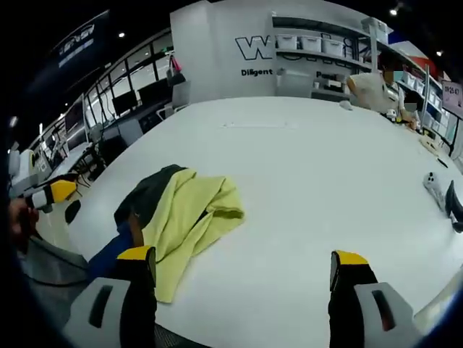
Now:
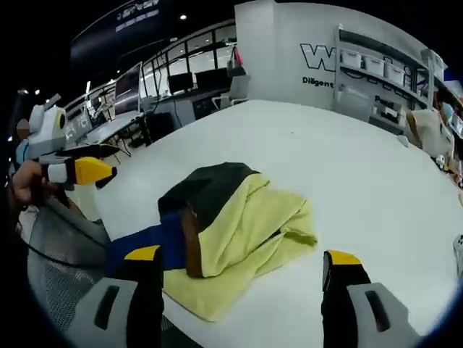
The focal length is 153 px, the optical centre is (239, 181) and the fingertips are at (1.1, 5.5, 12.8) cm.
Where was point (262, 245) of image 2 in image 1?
[194, 227]
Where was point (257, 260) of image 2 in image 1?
[192, 241]
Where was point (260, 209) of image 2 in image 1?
[187, 197]
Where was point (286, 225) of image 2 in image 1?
[211, 204]
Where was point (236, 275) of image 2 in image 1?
[176, 257]
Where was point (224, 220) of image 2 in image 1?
[158, 213]
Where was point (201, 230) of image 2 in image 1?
[143, 227]
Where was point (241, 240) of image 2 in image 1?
[174, 226]
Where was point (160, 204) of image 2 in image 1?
[115, 217]
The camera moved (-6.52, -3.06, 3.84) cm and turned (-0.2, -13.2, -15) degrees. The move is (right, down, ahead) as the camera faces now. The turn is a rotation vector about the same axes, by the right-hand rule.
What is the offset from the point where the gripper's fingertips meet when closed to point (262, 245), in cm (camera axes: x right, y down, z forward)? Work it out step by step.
In image 1: (194, 227)
Lens distortion: too large to triangulate
Estimated depth ≈ 19.3 cm
Right of the camera ≈ 3.0 cm
Down from the camera ≈ 8.6 cm
Offset = (right, down, depth) - fingertips = (3.0, 8.6, 19.3) - (1.1, 5.5, 12.8) = (1.9, 3.1, 6.5) cm
Between the fingers? no
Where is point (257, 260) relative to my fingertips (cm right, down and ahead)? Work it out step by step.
In image 1: (192, 241)
Lens distortion: too large to triangulate
Estimated depth ≈ 18.0 cm
Right of the camera ≈ 2.4 cm
Down from the camera ≈ 10.3 cm
Offset = (right, down, depth) - fingertips = (2.4, 10.3, 18.0) - (1.1, 5.5, 12.8) = (1.3, 4.8, 5.2) cm
Between the fingers? no
